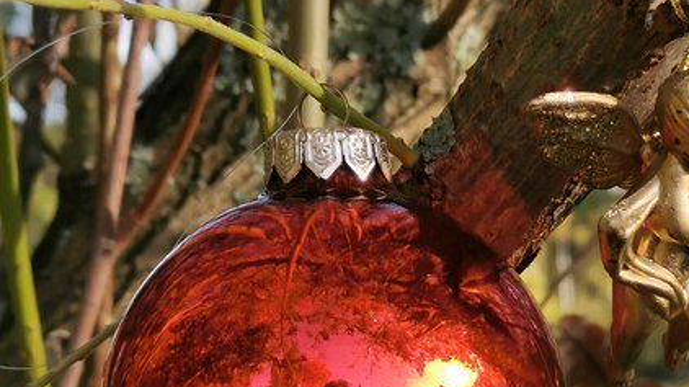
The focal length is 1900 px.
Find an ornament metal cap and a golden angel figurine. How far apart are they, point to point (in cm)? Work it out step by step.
Ornament metal cap: at (325, 154), depth ≈ 29.8 cm
Golden angel figurine: at (657, 196), depth ≈ 27.8 cm
Offset across the image ≈ 5.1 cm
Depth offset = 29.8 - 27.8 = 2.0 cm
Distance = √(offset across the image² + depth offset²) = √(5.1² + 2.0²) = 5.5 cm
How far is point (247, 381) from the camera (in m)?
0.275
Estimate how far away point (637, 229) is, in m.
0.277
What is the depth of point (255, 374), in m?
0.274
